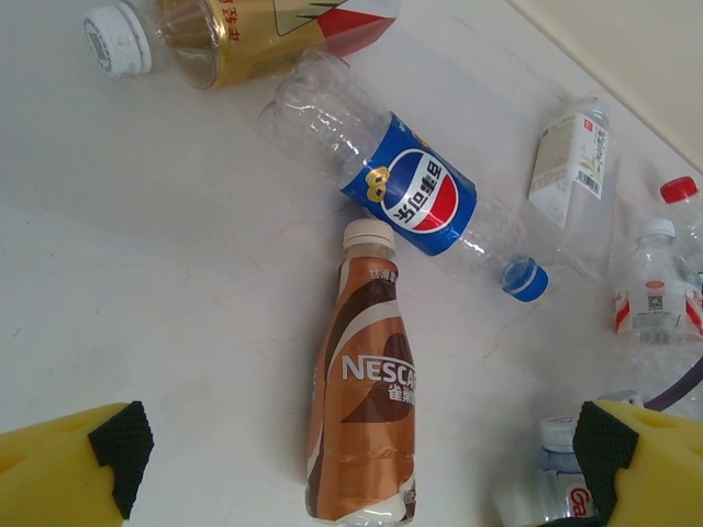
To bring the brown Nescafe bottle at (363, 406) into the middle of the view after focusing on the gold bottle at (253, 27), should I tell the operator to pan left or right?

Right.

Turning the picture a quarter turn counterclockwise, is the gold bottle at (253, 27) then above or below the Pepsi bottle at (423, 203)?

Below.

